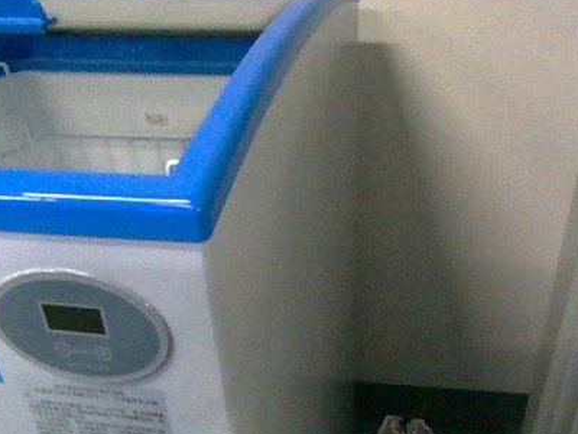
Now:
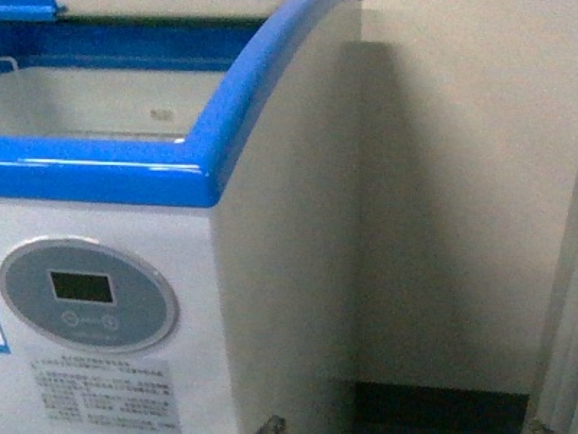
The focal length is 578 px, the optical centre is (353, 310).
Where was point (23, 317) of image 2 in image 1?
[15, 347]
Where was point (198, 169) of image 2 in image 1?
[190, 205]
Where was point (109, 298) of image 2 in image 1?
[101, 330]
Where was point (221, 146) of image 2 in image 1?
[213, 179]
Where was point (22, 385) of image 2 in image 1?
[16, 412]
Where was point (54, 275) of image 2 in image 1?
[45, 307]
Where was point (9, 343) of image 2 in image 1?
[1, 372]
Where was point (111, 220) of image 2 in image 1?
[102, 254]
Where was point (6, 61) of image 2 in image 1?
out of view
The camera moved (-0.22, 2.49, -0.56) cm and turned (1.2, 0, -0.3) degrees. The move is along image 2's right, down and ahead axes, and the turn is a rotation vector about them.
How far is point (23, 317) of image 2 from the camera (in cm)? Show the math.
In image 1: (15, 347)
Lens distortion: small
With the camera's turn undone = (15, 347) rotated by (-1.2, 0, 0.3) degrees = (14, 357)
Parallax in y = 357 − 317 = 40 px
Pixels from centre = 357 − 310 = 47 px
Depth = (focal length × move down − pixels from centre × move ahead) / parallax = (578 × 2.49 − 47 × (-0.56)) / 40 = (1439.22 − (-26.32)) / 40 = 1465.54 / 40 = 36.6 cm
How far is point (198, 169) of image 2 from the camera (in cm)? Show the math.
In image 1: (190, 205)
Lens distortion: small
With the camera's turn undone = (190, 205) rotated by (-1.2, 0, 0.3) degrees = (191, 217)
Parallax in y = 217 − 169 = 48 px
Pixels from centre = 217 − 310 = -93 px
Depth = (focal length × move down − pixels from centre × move ahead) / parallax = (578 × 2.49 − (-93) × (-0.56)) / 48 = (1439.22 − 52.08) / 48 = 1387.14 / 48 = 28.9 cm
